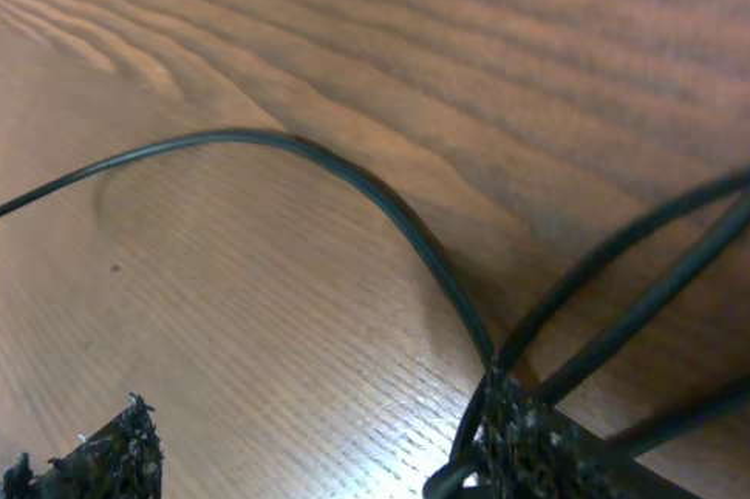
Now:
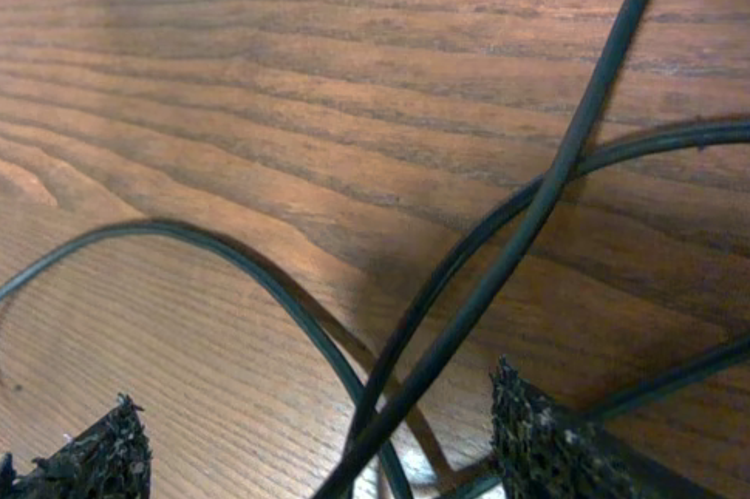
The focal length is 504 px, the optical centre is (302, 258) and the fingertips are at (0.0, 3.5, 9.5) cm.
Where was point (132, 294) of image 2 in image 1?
[251, 198]
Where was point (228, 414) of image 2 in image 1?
[337, 331]
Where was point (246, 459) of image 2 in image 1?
[349, 376]
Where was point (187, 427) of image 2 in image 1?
[292, 336]
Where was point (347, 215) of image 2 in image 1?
[509, 159]
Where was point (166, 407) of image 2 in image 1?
[271, 313]
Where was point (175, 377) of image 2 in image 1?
[286, 287]
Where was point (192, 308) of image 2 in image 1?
[316, 223]
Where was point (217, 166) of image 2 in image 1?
[370, 87]
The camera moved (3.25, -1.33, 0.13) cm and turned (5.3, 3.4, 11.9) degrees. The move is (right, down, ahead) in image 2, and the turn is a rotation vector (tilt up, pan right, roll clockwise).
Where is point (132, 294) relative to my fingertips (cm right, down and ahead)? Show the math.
Same point in image 1: (251, 198)
Lens distortion: small
With the camera's turn undone = (251, 198) rotated by (-5.3, -3.4, -11.9) degrees = (215, 259)
Shift in x = 215 − 132 = 83 px
Pixels from centre = 215 − 302 = -87 px
Depth = (focal length × move right − pixels from centre × move ahead) / shift = (504 × 3.25 − (-87) × 0.13) / 83 = (1638 − (-11.31)) / 83 = 1649.31 / 83 = 19.9 cm
Right of the camera = (x − centre x) × depth / focal length = (132 − 302) × 19.9 / 504 = -6.7 cm
Down from the camera = (y − centre y) × depth / focal length = (294 − 258) × 19.9 / 504 = 1.4 cm
From the fingertips = (right, down, depth) − fingertips = (-6.7, 1.4, 19.9) − (0.0, 3.5, 9.5) = (-6.7, -2.1, 10.4) cm
Would the fingertips close on that exact spot? no
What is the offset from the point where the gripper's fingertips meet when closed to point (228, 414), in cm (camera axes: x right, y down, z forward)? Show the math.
Same point in image 1: (337, 331)
Lens distortion: small
With the camera's turn undone = (337, 331) rotated by (-5.3, -3.4, -11.9) degrees = (327, 373)
Shift in x = 327 − 228 = 99 px
Pixels from centre = 327 − 302 = 25 px
Depth = (focal length × move right − pixels from centre × move ahead) / shift = (504 × 3.25 − 25 × 0.13) / 99 = (1638 − 3.25) / 99 = 1634.75 / 99 = 16.5 cm
Right of the camera = (x − centre x) × depth / focal length = (228 − 302) × 16.5 / 504 = -2.4 cm
Down from the camera = (y − centre y) × depth / focal length = (414 − 258) × 16.5 / 504 = 5.1 cm
From the fingertips = (right, down, depth) − fingertips = (-2.4, 5.1, 16.5) − (0.0, 3.5, 9.5) = (-2.4, 1.6, 7.0) cm
Would the fingertips close on that exact spot? no
